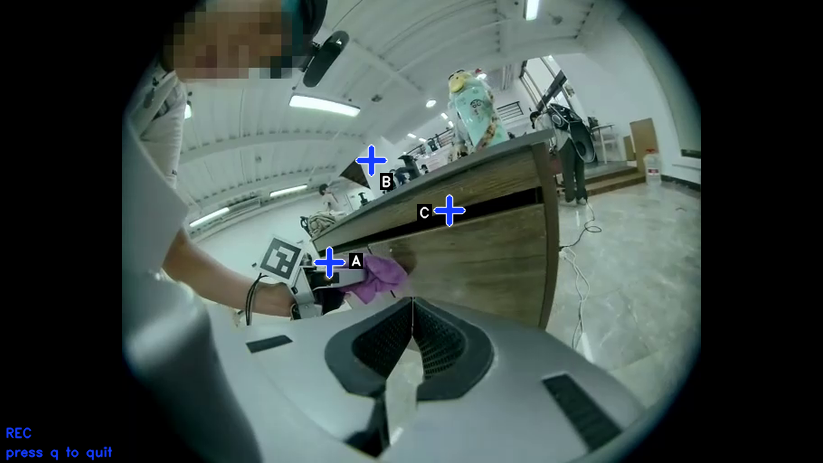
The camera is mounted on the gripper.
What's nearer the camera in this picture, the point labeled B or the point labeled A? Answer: the point labeled A
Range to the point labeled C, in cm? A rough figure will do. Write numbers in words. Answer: twenty centimetres
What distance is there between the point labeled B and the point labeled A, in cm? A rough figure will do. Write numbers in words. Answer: three hundred seventy-five centimetres
